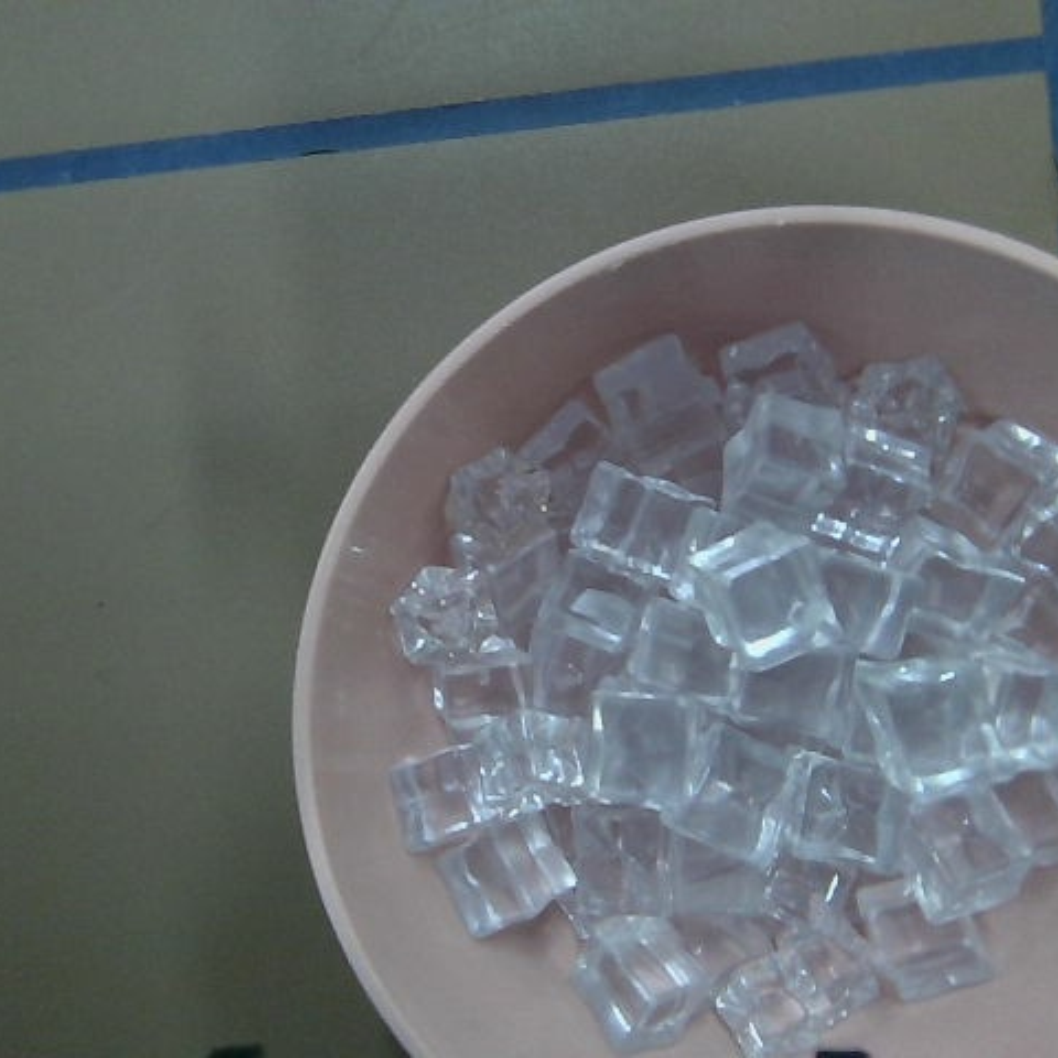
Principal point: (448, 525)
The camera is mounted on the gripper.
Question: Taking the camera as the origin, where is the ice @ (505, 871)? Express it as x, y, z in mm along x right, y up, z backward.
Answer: (14, -83, -244)

